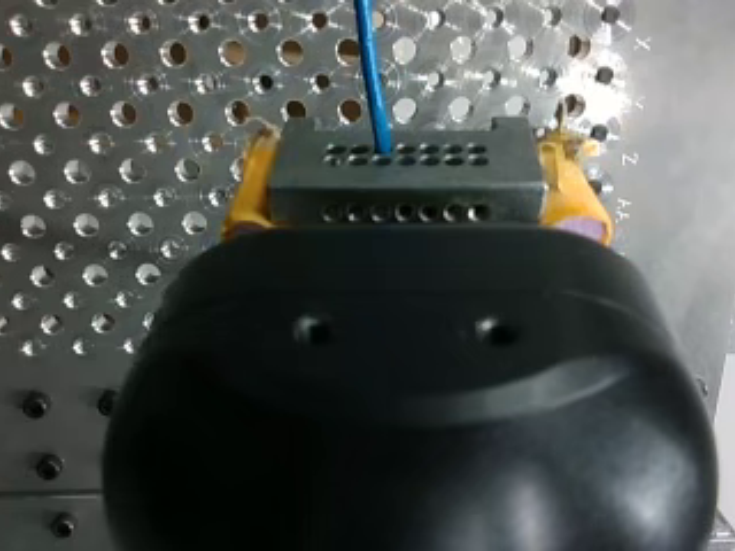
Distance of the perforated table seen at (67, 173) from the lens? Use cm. 25.7 cm
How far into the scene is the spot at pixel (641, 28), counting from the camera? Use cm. 24.1 cm
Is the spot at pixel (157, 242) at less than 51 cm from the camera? yes
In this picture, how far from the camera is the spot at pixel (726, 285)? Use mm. 275 mm
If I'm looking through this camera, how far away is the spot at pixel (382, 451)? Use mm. 66 mm
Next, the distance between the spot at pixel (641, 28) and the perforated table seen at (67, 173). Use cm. 21.3 cm
